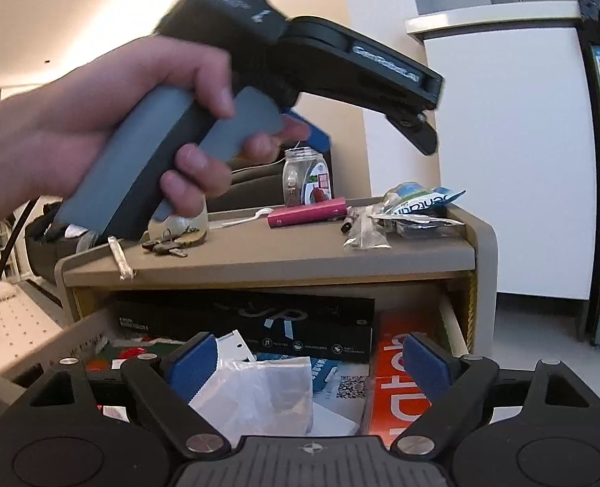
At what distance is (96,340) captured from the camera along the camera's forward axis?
0.349m

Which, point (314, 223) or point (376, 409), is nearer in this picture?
point (376, 409)

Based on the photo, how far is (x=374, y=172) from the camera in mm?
1209

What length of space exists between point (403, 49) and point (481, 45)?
301 millimetres

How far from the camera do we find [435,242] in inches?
10.57

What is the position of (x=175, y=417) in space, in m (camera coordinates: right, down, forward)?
(-0.026, 0.036, 0.064)

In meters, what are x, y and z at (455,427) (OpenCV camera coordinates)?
(0.030, 0.036, 0.058)

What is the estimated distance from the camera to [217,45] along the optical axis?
151 mm

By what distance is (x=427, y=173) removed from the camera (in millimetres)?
1089

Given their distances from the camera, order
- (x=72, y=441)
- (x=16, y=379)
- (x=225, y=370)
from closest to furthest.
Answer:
(x=72, y=441)
(x=225, y=370)
(x=16, y=379)

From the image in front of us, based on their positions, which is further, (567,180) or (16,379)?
(567,180)

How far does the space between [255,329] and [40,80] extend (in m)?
4.853

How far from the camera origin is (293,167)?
55.9cm

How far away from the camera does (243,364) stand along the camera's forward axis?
202 millimetres

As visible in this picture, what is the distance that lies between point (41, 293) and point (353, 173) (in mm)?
2275

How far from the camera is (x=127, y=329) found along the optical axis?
1.172 feet

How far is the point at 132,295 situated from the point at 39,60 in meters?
4.697

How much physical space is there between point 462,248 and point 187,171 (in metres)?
0.195

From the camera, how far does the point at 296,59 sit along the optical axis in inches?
6.35

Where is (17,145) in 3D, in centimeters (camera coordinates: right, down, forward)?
(-13.1, -4.7, 12.2)

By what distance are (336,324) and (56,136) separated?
0.255m

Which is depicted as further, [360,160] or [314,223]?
[360,160]

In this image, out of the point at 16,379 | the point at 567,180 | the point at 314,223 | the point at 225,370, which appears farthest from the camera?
the point at 567,180
